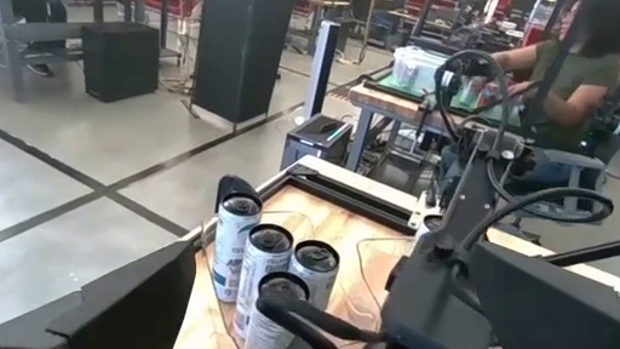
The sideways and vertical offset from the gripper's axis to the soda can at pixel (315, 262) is 0.003 meters right and 0.169 meters down.
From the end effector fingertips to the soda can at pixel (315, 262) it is 0.336 meters.
